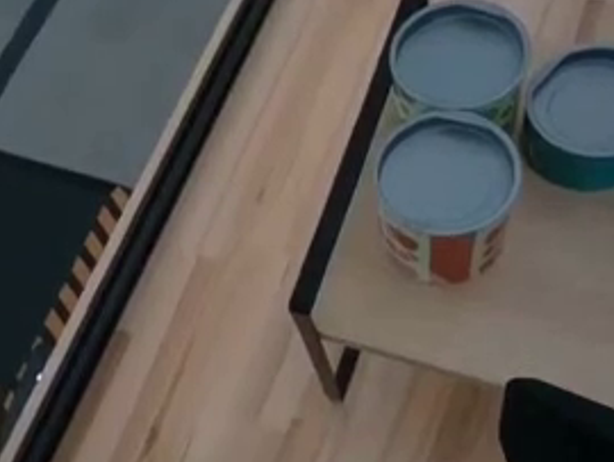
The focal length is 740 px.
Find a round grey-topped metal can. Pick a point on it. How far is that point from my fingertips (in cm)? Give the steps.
Where the fingertips would meet: at (268, 418), depth ≈ 11.0 cm
Round grey-topped metal can: at (460, 44), depth ≈ 36.1 cm
Forward = object depth − fingertip depth = 36.1 − 11.0 = 25.1 cm
Right of the fingertips ≈ 11.8 cm
Down from the fingertips ≈ -13.9 cm
Distance = √(forward² + right² + down²) = √(25.1² + 11.8² + (-13.9)²) = 31.0 cm
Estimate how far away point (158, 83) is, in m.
1.79
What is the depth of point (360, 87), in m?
0.60
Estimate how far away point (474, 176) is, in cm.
33.0
